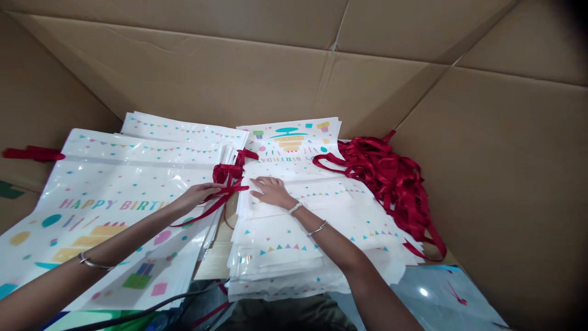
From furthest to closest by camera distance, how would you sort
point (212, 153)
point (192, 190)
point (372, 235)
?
1. point (212, 153)
2. point (372, 235)
3. point (192, 190)

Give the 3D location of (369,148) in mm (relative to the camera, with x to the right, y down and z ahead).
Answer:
(326, -99, 609)

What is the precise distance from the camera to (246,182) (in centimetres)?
47.8

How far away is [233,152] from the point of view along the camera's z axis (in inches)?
19.65

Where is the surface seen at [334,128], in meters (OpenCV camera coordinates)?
(0.175, -0.209, 0.596)

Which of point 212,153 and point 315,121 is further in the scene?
point 315,121

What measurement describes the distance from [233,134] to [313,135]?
0.324 metres

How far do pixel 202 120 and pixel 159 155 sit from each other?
0.220m

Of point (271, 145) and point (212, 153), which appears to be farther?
point (271, 145)

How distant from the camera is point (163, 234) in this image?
347mm

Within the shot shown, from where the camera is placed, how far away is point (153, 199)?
409mm

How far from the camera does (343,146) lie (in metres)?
0.646

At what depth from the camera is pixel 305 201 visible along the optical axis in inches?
16.84

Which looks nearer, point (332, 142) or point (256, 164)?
point (256, 164)

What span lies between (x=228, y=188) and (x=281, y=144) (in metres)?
0.334

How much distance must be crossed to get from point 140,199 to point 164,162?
0.149 meters

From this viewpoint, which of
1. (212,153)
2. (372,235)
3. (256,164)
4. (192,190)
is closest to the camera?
(192,190)

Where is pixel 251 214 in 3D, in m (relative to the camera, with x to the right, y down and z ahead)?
(-0.108, 0.170, 0.384)

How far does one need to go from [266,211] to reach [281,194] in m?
0.072

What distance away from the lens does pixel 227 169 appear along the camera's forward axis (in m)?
0.475

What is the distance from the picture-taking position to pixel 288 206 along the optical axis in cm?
37.5

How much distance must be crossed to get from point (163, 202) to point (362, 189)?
609 millimetres

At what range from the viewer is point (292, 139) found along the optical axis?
63.6cm
